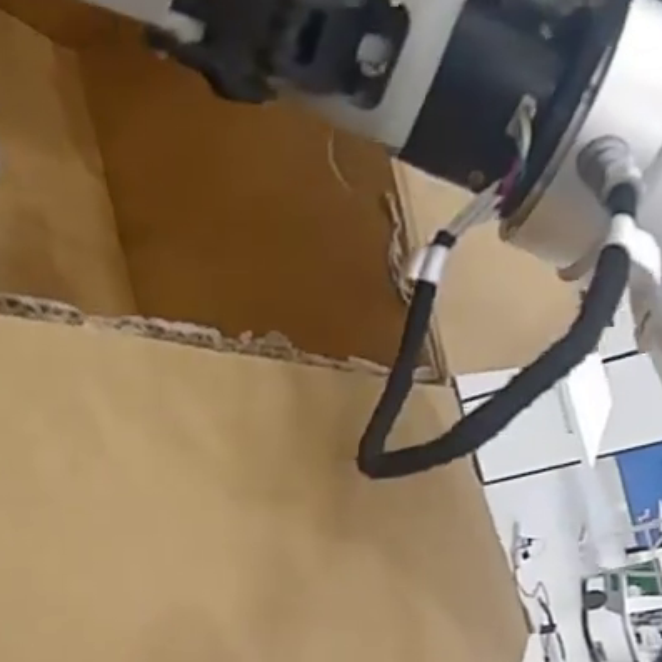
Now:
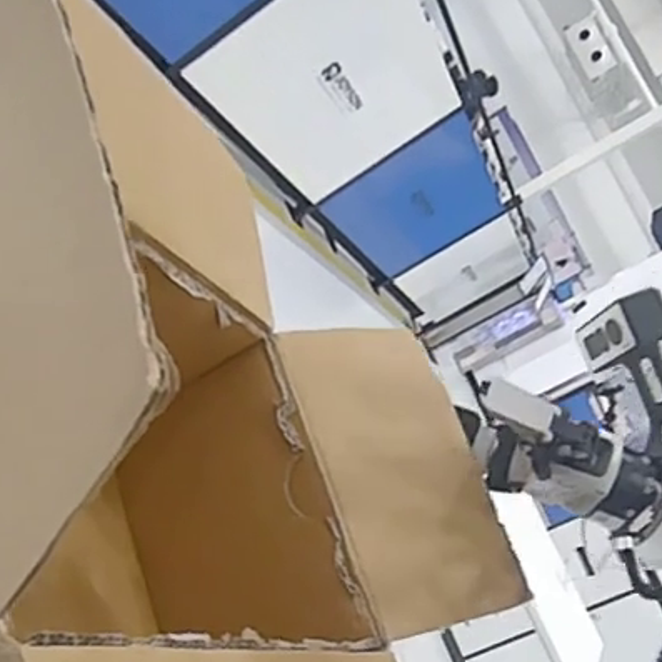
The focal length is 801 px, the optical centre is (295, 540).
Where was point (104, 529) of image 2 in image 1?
[75, 187]
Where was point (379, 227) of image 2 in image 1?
out of view
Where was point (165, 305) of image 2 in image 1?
out of view
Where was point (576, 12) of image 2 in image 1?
out of view
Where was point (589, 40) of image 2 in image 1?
out of view
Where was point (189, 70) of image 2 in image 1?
out of view
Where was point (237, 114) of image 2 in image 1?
out of view
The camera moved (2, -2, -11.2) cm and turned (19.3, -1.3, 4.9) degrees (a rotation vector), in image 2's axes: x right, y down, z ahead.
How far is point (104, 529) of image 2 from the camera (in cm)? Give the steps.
Match in image 1: (75, 187)
Lens distortion: too large to triangulate
Depth ~ 55.0 cm
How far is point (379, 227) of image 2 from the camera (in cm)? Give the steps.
Match in image 1: out of view, so can't triangulate
Depth ~ 456.6 cm
